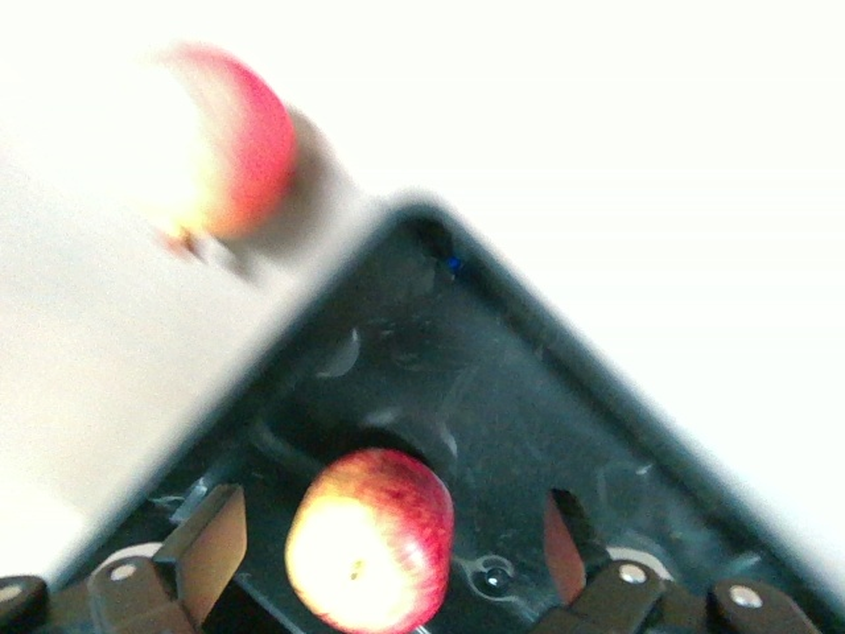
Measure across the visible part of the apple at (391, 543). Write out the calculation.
Actual size ≈ 6.6 cm
Edge pixels: (289, 533), (451, 549)
Size in pixels = √((451 − 289)² + (549 − 533)²) = 163 px
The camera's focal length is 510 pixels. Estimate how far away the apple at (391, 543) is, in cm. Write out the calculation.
Distance = focal length × actual size / size in pixels = 510 × 6.6 / 163 = 20.7 cm
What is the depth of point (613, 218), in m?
0.234
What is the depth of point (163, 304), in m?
0.265
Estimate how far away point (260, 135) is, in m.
0.198
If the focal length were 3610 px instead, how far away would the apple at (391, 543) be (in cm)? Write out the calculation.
Distance = focal length × actual size / size in pixels = 3610 × 6.6 / 163 = 146.2 cm
